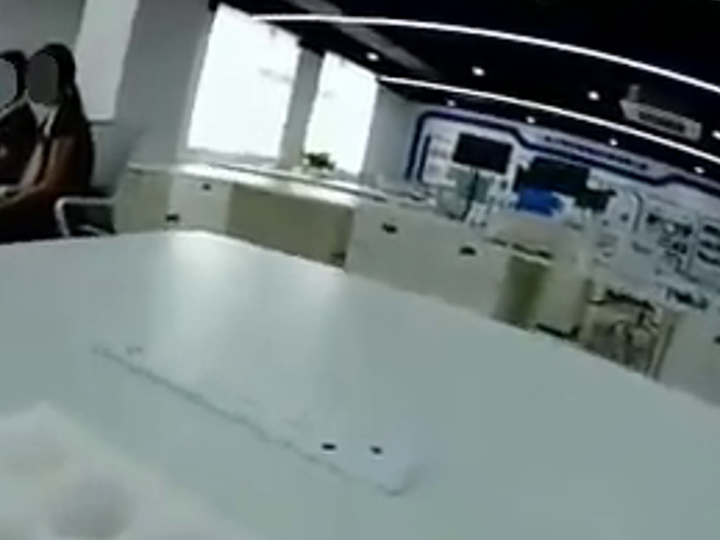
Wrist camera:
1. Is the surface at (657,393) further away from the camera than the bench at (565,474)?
yes
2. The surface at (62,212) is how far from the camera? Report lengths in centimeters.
187.4 cm
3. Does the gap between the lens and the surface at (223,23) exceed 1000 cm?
no
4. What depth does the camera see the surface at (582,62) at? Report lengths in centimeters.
554.5 cm
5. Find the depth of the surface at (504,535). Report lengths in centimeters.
30.2 cm
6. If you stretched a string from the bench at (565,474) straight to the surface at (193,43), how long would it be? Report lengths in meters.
4.653 m
